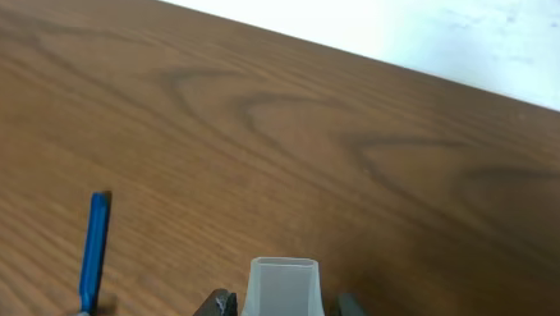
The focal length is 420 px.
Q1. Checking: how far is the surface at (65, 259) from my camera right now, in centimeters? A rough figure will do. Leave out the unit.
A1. 33

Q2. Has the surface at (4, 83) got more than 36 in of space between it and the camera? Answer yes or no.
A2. No

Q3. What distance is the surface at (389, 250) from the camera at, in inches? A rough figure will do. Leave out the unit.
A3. 12

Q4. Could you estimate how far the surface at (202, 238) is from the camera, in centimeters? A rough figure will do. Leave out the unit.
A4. 33

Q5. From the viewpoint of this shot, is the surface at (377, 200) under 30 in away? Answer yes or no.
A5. Yes

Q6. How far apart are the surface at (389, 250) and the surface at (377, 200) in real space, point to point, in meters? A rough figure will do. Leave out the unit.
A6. 0.04

